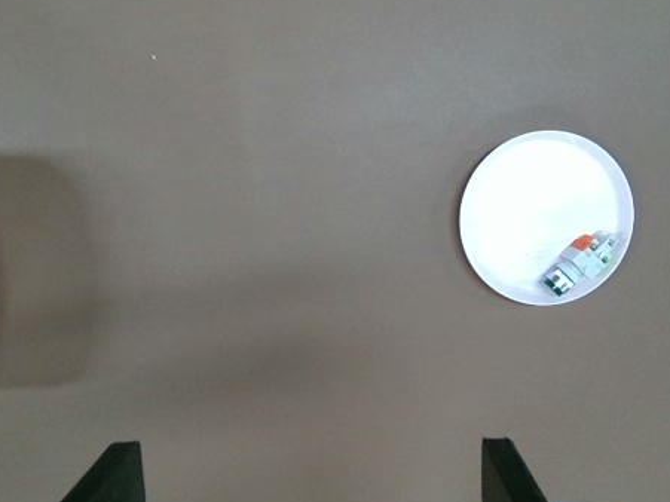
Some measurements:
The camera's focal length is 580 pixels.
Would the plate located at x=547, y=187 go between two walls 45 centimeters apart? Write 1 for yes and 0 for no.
1
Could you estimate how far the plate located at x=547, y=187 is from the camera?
It's 24.1 inches away.
